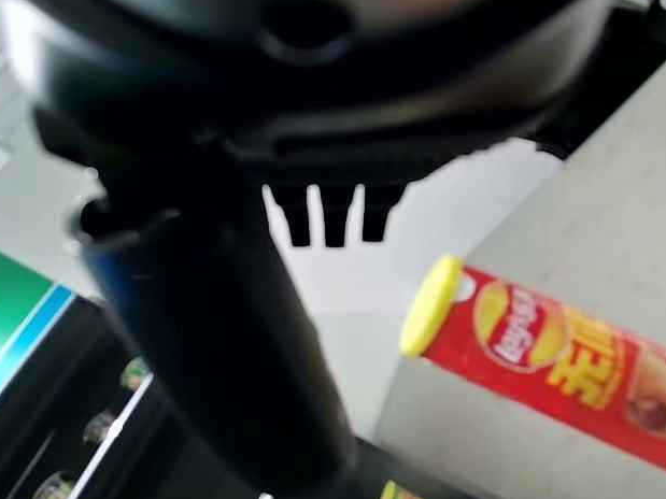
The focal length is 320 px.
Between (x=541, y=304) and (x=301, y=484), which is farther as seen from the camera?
(x=541, y=304)

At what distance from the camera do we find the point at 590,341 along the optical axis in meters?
0.155

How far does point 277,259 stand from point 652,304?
0.418 metres

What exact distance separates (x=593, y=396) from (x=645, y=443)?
0.121 feet

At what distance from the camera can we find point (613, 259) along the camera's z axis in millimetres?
398

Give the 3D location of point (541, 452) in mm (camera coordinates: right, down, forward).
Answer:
(230, 224, 355)

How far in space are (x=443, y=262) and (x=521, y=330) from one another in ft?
0.157

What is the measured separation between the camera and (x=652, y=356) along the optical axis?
15.6 centimetres

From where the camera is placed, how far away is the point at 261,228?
61 mm

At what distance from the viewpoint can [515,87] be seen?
0.192 feet

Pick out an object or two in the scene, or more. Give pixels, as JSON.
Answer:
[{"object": "red can", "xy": [544, 351]}]

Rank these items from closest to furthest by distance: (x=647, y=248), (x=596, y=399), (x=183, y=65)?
(x=183, y=65) → (x=596, y=399) → (x=647, y=248)

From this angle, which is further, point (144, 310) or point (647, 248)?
point (647, 248)

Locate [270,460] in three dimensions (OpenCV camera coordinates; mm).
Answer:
(-13, 42, 64)

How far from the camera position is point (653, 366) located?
153 millimetres

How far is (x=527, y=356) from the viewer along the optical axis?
0.500ft

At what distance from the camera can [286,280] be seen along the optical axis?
0.066 metres

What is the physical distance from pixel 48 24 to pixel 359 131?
46 millimetres
